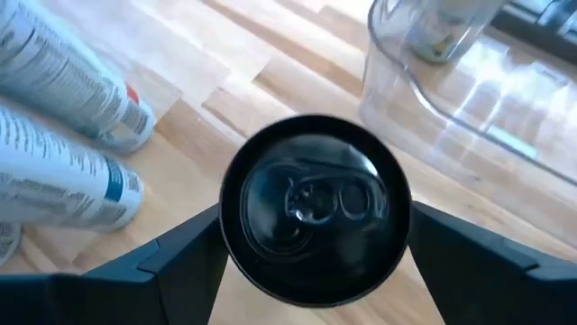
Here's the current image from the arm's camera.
Okay, the surface at (261,264) versus the surface at (543,235): which one's closer to the camera? -> Closer: the surface at (261,264)
How far do you reckon the surface at (104,53) is from the surface at (543,235)? Give it in centimeters. -> I get 42.4 cm.
So how far away from us is the surface at (104,53) in this picture? Give it in centimeters. -> Depth: 29.2 cm.
Can you tell me whether the surface at (472,280) or the surface at (432,141) is closer to the camera? -> The surface at (472,280), it seems.
Okay, the surface at (219,279) versus the surface at (220,69): which one's closer to the camera? -> That would be the surface at (219,279).
